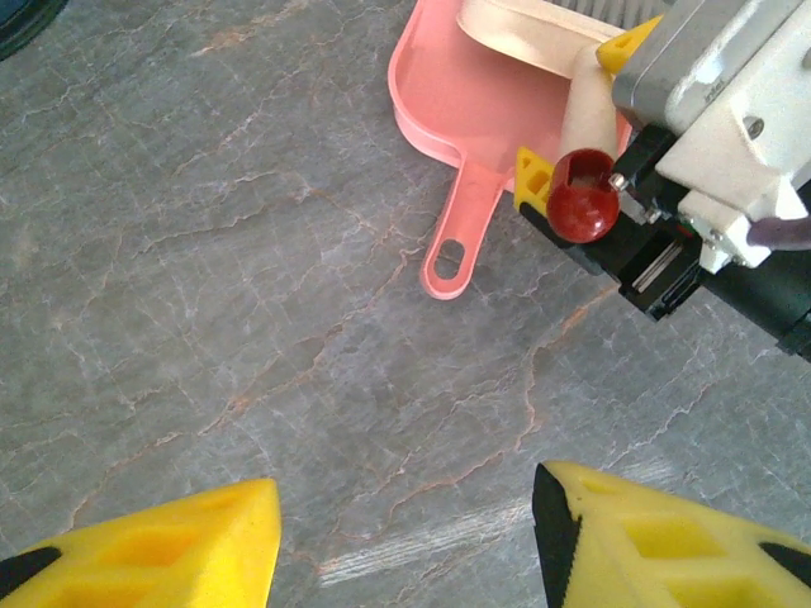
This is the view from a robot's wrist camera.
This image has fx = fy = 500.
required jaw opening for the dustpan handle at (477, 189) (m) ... 0.025
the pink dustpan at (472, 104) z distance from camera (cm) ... 29.5
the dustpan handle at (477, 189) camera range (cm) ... 26.3
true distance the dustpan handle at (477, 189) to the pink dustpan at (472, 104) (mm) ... 66
